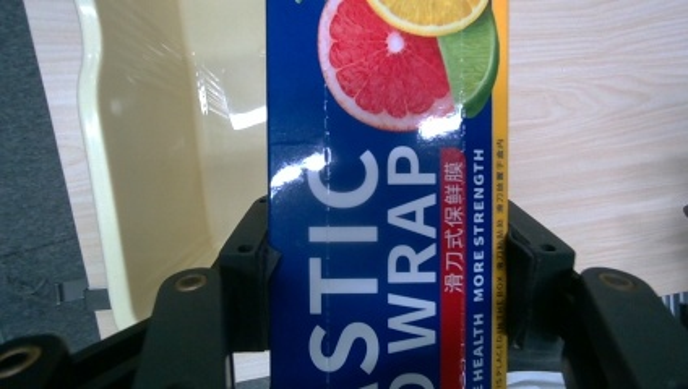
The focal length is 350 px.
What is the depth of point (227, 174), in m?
0.330
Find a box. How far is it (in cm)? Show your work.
Location: (388, 83)
Edge pixels: (270, 194), (505, 194)
Apparent size = 505 - 270 = 235 px
Actual size ≈ 5.3 cm
Distance from the camera = focal length × actual size / apparent size = 350 × 5.3 / 235 = 7.9 cm
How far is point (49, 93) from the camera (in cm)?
30.7
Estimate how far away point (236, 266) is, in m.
0.072
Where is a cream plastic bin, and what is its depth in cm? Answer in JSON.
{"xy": [172, 78], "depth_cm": 28.2}
